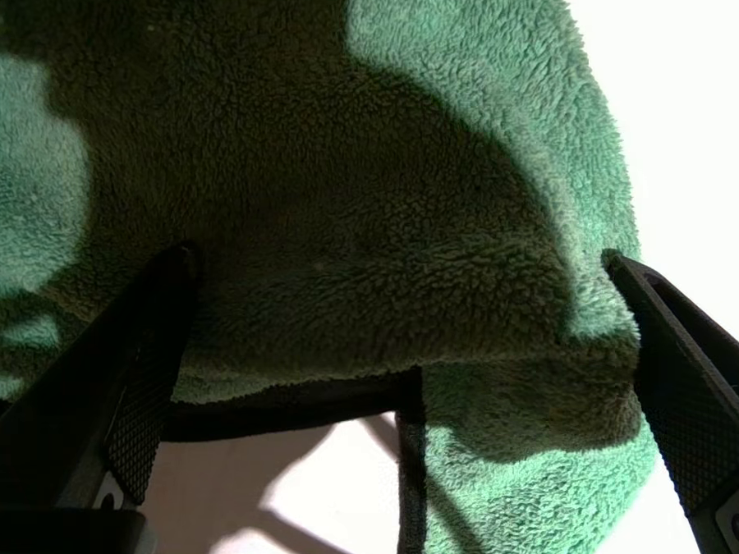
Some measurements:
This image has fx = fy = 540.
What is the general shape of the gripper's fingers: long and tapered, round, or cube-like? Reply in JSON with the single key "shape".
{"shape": "long and tapered"}

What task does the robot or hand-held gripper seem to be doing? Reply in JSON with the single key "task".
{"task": "handling or folding a cloth"}

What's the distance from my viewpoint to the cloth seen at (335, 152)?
4.7 in

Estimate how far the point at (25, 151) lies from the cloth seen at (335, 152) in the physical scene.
2.9 in

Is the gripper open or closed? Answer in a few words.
Open, fingers wide apart

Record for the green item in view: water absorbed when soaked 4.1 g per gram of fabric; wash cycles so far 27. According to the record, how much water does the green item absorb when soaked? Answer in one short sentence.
It absorbs 4.1 g of water per gram of fabric.

